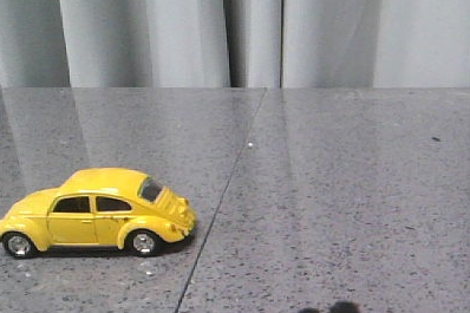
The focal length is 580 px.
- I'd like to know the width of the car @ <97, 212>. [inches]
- The car @ <97, 212> is approximately 1.9 inches in width.
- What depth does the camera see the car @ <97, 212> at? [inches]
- The car @ <97, 212> appears at a camera distance of 12.6 inches.
